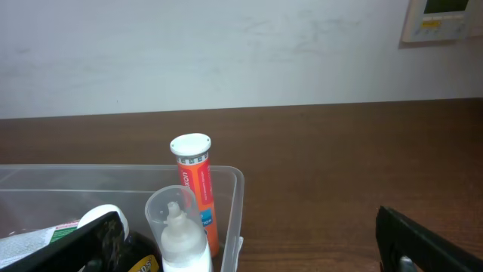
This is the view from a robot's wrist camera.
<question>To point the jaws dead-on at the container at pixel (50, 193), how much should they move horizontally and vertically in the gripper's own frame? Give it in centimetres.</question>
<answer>21.7 centimetres to the left, 10.5 centimetres down.</answer>
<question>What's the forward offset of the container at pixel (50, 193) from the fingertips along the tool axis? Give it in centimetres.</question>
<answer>Approx. 15.2 centimetres.</answer>
